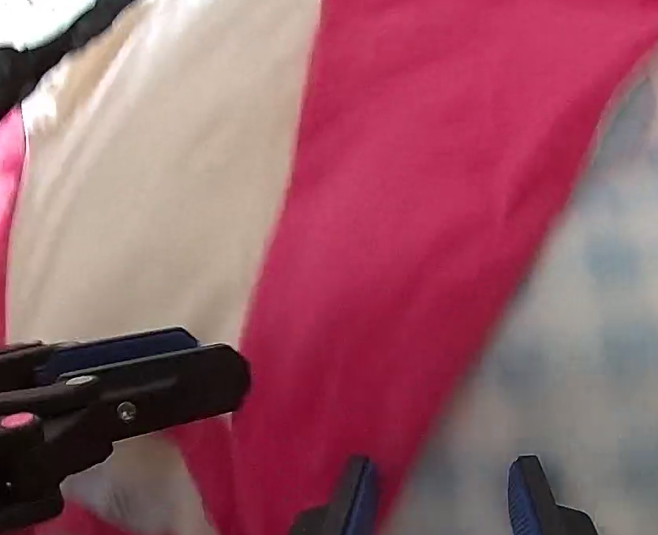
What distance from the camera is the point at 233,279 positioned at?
0.198m

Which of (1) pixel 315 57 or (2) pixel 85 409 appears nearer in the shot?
(2) pixel 85 409

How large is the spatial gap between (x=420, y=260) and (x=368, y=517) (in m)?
0.079

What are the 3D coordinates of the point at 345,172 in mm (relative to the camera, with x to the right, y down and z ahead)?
(6, -38, 194)

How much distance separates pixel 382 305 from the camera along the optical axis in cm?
14.9

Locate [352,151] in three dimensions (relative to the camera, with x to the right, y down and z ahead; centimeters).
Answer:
(0.8, -4.9, 20.0)

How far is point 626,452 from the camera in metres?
0.098

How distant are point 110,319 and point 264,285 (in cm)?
9.9

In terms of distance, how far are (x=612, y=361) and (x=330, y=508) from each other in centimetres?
8.3

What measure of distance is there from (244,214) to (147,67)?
0.863 feet

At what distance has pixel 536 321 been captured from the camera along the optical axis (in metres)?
0.130

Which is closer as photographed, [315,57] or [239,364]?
[239,364]

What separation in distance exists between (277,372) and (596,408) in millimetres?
100

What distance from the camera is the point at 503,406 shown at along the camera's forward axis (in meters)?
0.123

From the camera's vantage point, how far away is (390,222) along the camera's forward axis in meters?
0.167

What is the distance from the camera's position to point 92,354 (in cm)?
16.8

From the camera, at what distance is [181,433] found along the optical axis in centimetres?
16.9

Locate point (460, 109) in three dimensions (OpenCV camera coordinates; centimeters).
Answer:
(5.0, -6.6, 18.7)

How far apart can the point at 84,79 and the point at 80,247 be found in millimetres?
268

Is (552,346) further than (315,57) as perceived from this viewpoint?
No

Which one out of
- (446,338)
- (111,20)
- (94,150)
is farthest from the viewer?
(111,20)

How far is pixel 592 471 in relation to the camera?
0.101 meters

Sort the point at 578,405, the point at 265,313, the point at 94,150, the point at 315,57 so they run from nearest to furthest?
the point at 578,405 → the point at 265,313 → the point at 315,57 → the point at 94,150
